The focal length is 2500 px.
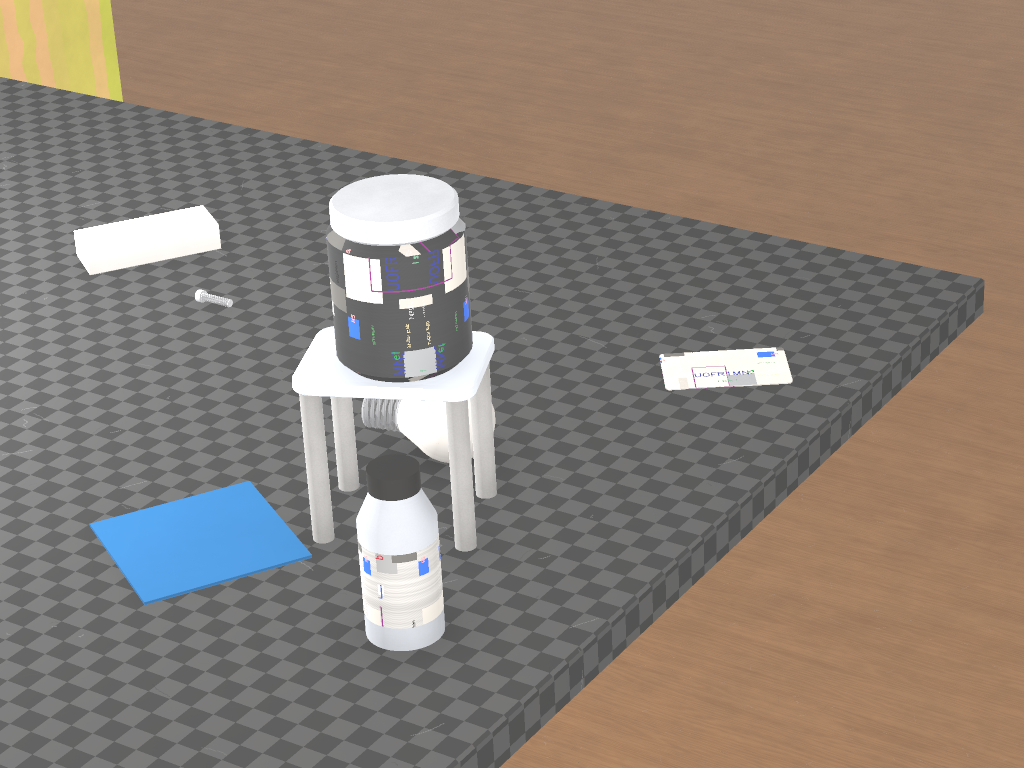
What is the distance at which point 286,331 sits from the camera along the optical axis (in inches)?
70.68

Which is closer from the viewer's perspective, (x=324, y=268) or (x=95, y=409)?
(x=95, y=409)

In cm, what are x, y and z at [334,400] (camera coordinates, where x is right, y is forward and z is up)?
(-11.0, 155.4, -1.0)

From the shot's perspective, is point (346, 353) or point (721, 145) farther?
point (721, 145)

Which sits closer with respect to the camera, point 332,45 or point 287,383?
point 287,383

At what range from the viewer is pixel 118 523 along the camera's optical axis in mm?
1556

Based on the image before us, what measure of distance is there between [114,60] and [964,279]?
1764 millimetres

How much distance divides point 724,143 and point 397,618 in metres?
2.67

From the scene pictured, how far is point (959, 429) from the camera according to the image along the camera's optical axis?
122.46 inches

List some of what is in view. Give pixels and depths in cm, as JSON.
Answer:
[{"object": "bottle", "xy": [399, 557], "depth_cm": 138.7}, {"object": "jar", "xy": [399, 278], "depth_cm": 143.5}]

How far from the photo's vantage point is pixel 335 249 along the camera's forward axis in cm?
144.6

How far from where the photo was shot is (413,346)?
1.46m

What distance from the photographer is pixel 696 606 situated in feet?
9.10

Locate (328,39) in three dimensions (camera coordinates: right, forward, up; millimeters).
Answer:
(-332, 4538, 624)

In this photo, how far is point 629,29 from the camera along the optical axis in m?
4.51

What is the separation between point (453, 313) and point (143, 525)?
250 mm

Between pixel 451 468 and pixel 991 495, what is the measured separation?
1595 mm

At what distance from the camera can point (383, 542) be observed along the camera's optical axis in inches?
54.48
